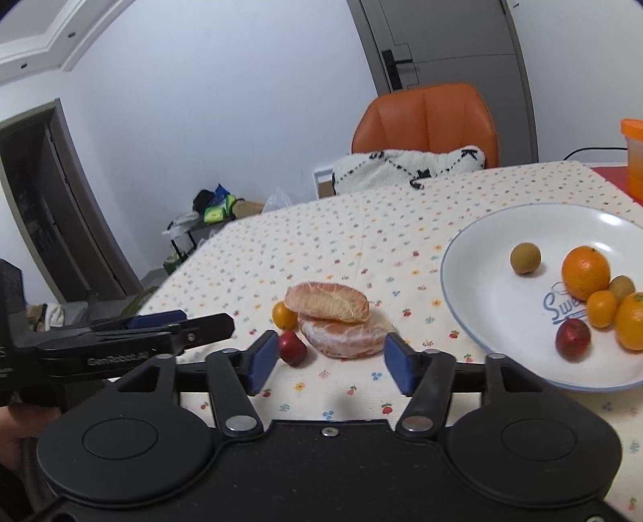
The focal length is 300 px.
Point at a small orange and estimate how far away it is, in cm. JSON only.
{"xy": [283, 316], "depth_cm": 25.4}
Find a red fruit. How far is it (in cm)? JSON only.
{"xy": [293, 347], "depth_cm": 21.6}
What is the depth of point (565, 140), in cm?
101.3
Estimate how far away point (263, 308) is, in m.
0.305
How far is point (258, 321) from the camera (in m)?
0.287
